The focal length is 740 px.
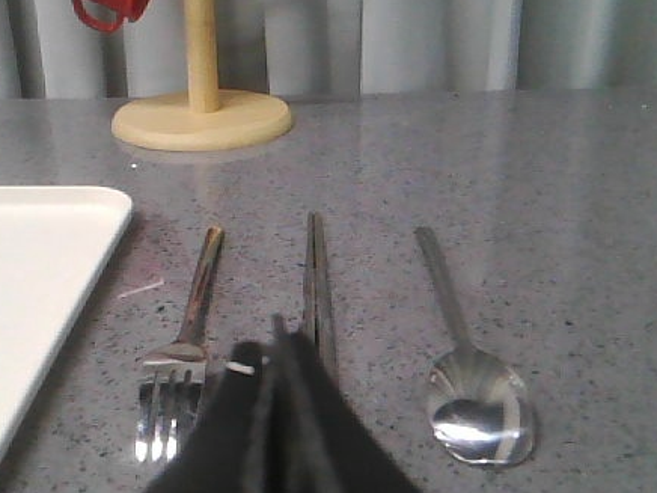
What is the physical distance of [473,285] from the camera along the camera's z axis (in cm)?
36.0

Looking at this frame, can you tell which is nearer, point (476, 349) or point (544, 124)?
point (476, 349)

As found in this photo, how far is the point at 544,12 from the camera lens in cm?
69.2

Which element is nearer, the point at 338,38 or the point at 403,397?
the point at 403,397

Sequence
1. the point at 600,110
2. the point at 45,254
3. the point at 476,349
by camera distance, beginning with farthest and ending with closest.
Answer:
the point at 600,110 > the point at 45,254 > the point at 476,349

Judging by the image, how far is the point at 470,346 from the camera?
1.023 feet

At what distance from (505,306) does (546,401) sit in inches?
2.63

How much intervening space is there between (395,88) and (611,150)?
21.7 centimetres

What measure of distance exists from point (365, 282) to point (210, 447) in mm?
280

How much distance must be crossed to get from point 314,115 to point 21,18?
0.953 ft

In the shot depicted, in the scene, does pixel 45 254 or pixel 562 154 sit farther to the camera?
pixel 562 154

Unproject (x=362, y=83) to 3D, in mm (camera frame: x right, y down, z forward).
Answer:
(32, -153, 695)

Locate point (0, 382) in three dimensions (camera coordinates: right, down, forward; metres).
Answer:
(-0.126, 0.052, 0.281)

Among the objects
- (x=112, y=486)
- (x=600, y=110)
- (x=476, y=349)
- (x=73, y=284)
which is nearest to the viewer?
(x=112, y=486)

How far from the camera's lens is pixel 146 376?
10.84 inches

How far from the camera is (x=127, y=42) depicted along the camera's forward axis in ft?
2.197

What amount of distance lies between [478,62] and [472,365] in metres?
0.464

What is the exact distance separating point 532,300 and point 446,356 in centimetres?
6.6

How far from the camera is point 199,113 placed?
1.956 ft

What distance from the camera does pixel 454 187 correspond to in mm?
477

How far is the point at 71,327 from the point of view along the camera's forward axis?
11.97 inches

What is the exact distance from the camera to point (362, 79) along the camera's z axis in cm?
69.4

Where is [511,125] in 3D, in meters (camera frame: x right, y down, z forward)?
(0.145, -0.097, 0.604)
